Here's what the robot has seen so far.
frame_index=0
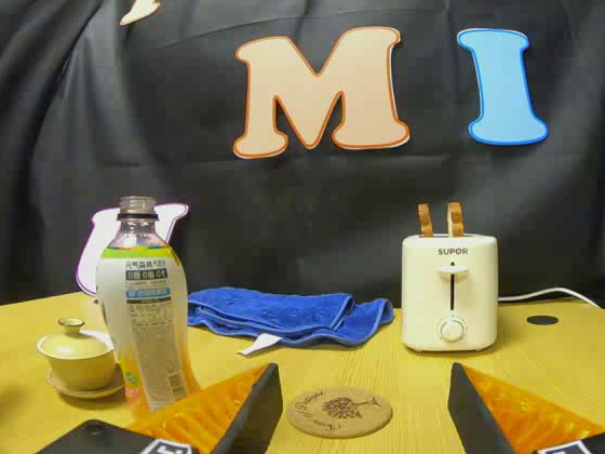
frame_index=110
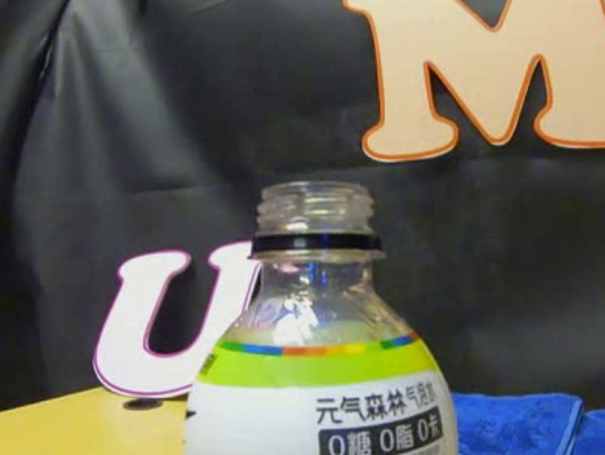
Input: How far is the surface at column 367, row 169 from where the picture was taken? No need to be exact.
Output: About 72 centimetres from the camera.
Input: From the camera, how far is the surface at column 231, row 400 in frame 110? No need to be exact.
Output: 9 centimetres.
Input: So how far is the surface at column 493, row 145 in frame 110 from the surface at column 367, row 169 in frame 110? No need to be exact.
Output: About 19 centimetres.
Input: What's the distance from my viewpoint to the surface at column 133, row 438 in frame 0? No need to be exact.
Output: 7 centimetres or so.
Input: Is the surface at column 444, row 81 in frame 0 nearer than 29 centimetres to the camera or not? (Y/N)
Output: N.
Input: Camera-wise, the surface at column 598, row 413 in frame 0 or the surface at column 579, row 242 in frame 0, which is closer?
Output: The surface at column 598, row 413 in frame 0 is closer.
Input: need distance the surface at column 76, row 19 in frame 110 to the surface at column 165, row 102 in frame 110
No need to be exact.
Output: I'd say 43 centimetres.
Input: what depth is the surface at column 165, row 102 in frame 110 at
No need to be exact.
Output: Close to 95 centimetres.
